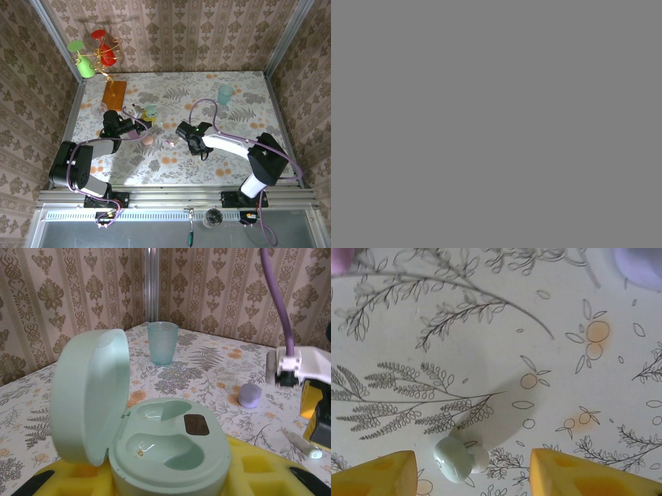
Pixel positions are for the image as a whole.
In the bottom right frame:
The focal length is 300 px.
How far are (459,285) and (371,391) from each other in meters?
0.060

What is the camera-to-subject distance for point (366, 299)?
11.4 cm

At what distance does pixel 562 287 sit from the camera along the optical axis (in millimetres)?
138

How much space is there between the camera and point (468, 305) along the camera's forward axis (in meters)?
0.128

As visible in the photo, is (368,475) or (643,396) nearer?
(368,475)

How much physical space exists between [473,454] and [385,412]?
0.046 m

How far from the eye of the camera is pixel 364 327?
0.385 ft

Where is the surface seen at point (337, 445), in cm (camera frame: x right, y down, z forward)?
(-7.1, 3.3, 12.8)

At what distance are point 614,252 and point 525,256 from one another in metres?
0.044

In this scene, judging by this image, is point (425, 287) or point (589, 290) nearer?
point (425, 287)

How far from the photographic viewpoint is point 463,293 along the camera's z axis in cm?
12.6

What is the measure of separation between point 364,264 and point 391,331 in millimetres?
29

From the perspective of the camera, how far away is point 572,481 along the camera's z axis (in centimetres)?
7.3

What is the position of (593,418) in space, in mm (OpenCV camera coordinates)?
(51, 25, 166)

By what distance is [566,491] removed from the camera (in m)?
0.069

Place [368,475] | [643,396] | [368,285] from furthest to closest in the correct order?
[643,396] > [368,285] > [368,475]

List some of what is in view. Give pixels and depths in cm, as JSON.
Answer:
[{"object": "mint bud", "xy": [454, 460], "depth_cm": 13.4}]

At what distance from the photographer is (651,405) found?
17.5 cm
